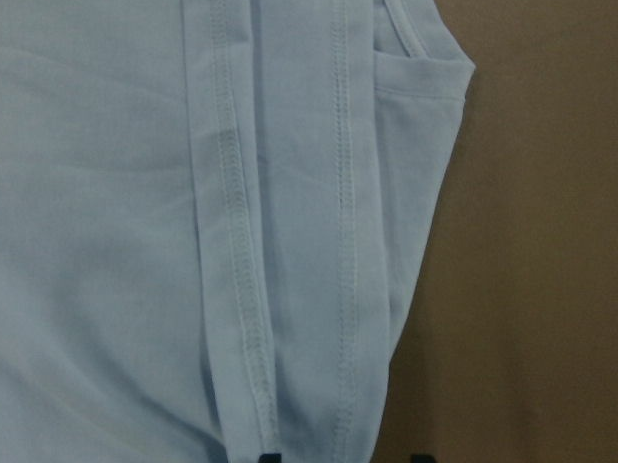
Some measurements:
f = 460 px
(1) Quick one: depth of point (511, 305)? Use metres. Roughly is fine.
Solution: 0.19m
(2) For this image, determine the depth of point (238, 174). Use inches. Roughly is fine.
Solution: 8in
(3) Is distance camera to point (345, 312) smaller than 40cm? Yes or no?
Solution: yes
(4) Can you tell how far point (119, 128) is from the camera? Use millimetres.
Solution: 196mm
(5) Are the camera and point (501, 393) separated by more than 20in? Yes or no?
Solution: no
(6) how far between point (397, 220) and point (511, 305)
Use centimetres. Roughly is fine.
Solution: 6cm
